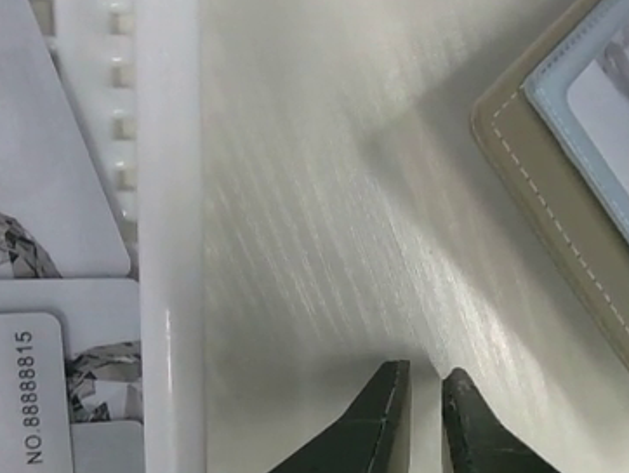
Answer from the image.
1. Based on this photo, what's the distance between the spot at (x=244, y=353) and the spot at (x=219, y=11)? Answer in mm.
69
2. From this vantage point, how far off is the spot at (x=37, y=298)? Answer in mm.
132
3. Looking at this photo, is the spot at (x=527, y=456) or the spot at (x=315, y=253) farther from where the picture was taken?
spot at (x=315, y=253)
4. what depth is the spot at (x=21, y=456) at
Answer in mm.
131
